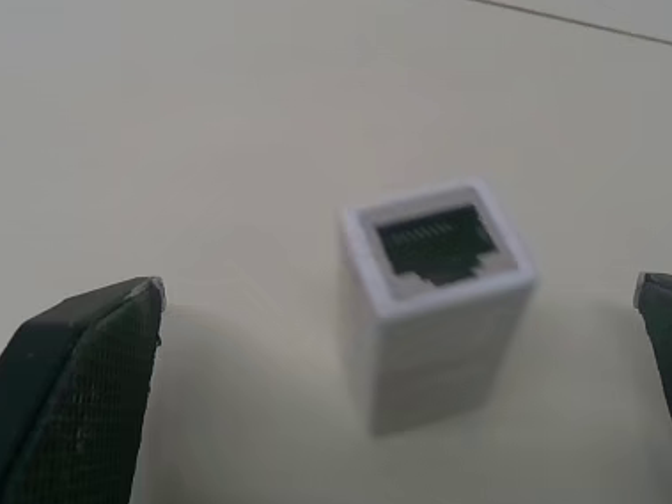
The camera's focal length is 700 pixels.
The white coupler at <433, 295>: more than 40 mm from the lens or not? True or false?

True

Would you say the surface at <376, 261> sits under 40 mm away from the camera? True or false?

False

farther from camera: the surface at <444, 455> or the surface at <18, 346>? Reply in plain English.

The surface at <444, 455>, by depth.

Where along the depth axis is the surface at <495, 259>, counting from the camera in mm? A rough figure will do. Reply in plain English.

I'd estimate 93 mm.

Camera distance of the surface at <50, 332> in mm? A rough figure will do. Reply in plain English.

I'd say 74 mm.

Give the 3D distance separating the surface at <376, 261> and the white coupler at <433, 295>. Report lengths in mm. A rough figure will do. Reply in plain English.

Estimated: 8 mm.

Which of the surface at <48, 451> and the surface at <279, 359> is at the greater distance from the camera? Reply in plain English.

The surface at <279, 359> lies farther out.

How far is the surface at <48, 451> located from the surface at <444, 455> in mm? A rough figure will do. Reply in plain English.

The distance is about 64 mm.

